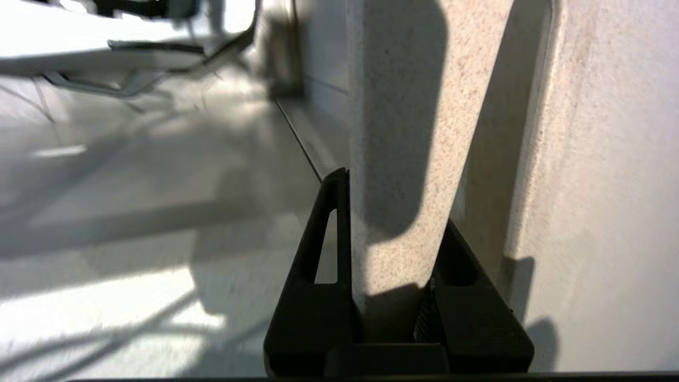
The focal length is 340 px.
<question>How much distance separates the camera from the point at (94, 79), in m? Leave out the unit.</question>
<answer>0.623</answer>
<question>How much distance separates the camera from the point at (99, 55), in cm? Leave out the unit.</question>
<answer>56.7</answer>
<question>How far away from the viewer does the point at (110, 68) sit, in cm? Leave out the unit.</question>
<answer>59.6</answer>
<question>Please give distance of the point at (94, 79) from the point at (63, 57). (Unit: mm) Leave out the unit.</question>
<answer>71</answer>
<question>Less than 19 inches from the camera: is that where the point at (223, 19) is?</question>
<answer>No.</answer>
